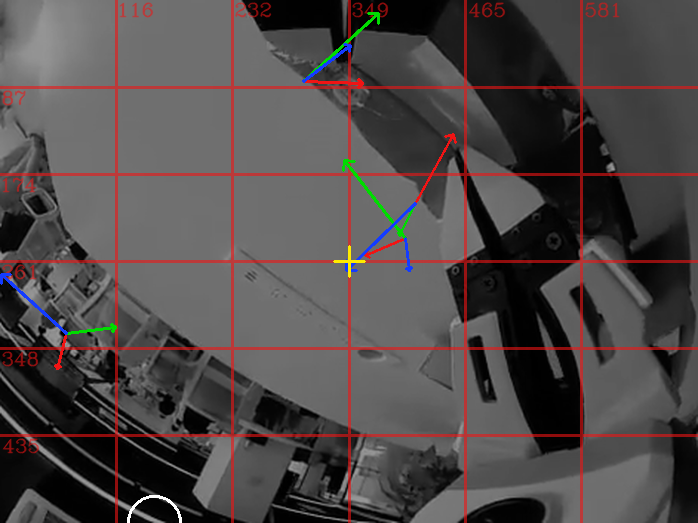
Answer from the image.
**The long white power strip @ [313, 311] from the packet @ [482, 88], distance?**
Approx. 0.353 m.

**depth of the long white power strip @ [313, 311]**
Approx. 0.416 m.

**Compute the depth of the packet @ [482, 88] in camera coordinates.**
Approx. 0.110 m.

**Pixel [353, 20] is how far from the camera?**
Approx. 0.065 m.

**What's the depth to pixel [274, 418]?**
Approx. 4.006 m.

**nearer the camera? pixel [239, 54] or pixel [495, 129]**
Pixel [495, 129].

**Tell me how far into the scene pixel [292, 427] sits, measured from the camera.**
Approx. 4.036 m.

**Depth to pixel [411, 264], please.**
Approx. 0.291 m.

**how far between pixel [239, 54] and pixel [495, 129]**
Approx. 0.180 m.

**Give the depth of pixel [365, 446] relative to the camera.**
Approx. 4.834 m.

